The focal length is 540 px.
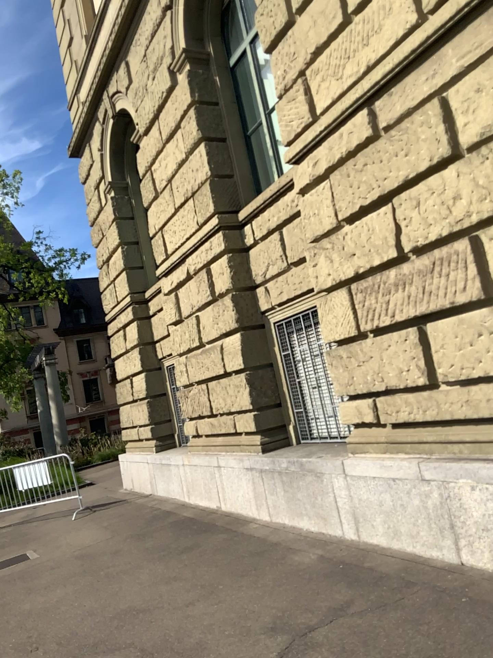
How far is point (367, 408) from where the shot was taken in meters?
4.70

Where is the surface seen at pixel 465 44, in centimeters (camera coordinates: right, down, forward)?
(144, -182, 357)

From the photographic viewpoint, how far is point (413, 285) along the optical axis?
13.4 ft

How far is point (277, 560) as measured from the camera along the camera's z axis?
184 inches

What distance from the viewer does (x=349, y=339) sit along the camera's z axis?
4816mm

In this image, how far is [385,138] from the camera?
426cm

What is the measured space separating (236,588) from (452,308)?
2719 millimetres

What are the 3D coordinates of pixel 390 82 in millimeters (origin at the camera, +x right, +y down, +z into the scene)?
(1136, -1875, 4258)

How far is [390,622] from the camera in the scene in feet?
10.4

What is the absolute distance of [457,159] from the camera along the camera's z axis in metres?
3.69

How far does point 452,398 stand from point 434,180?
157 cm

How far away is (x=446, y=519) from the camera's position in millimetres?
3801

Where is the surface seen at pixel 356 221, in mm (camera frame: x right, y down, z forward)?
(949, -856, 4621)

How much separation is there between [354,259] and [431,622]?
9.02 ft

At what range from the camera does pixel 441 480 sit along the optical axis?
3.89m
